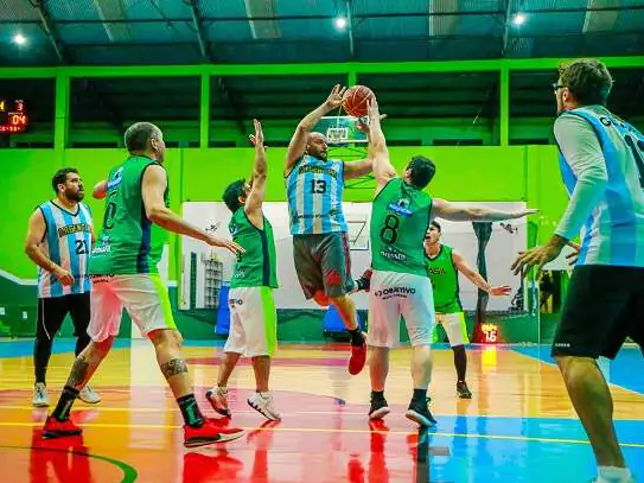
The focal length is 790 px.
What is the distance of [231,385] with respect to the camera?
8800 millimetres

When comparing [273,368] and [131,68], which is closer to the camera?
[273,368]

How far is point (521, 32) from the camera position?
22.4 m

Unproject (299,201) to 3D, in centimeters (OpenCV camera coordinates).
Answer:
(-19, -34, 671)

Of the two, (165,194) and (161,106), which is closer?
(165,194)

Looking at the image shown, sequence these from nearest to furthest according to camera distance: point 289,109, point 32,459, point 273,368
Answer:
point 32,459
point 273,368
point 289,109

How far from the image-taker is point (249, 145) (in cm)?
2621

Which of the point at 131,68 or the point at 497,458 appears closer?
the point at 497,458

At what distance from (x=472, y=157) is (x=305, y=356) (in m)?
10.0

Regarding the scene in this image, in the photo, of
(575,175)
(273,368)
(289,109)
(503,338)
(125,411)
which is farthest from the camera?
(289,109)

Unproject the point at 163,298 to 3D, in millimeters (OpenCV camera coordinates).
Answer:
(-991, 355, 4890)

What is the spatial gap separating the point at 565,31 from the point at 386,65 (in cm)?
515

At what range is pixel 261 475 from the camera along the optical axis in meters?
3.96

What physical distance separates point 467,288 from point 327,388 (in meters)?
12.7

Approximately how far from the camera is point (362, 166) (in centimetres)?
691

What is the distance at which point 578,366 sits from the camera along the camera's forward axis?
346 cm

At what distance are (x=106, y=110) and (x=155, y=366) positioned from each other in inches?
643

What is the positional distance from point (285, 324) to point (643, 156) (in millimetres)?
18698

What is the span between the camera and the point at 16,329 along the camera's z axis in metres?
20.9

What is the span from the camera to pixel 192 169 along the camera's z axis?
75.5 ft

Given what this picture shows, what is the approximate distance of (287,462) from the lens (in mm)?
4318

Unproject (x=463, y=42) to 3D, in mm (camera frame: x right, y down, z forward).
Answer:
(4109, -5802, 22945)

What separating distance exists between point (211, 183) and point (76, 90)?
6.20 meters
